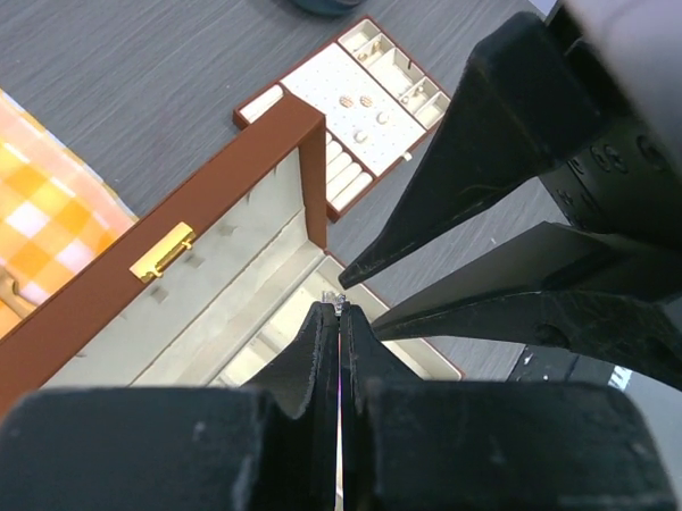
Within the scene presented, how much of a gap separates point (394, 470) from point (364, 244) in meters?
0.45

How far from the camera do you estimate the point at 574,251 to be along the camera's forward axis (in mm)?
108

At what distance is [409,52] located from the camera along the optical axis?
1.835ft

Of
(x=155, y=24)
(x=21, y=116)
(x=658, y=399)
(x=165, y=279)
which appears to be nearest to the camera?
(x=165, y=279)

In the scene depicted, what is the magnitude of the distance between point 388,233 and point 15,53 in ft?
1.60

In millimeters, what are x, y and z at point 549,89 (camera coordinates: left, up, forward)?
(-37, 30, 79)

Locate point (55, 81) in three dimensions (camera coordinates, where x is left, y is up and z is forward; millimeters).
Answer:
(283, 173, 441)

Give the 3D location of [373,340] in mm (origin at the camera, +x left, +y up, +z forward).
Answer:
(-8, -20, 105)

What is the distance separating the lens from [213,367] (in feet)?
1.15

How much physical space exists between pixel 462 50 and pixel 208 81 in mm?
329

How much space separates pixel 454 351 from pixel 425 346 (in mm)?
80

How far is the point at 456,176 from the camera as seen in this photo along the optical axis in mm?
103

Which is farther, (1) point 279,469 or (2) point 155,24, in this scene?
(2) point 155,24

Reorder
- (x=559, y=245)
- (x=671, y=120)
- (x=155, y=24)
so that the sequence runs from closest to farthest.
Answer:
(x=671, y=120) → (x=559, y=245) → (x=155, y=24)

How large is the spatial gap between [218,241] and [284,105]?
0.09 meters

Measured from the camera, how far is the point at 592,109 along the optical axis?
78 millimetres

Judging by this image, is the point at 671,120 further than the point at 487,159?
No

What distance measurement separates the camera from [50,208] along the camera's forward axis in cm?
40.3

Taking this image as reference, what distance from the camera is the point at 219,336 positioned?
352 millimetres

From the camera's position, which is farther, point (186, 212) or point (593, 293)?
point (186, 212)

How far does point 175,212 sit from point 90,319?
61 mm

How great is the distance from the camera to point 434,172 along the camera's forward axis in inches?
4.30

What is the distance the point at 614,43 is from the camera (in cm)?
6.2
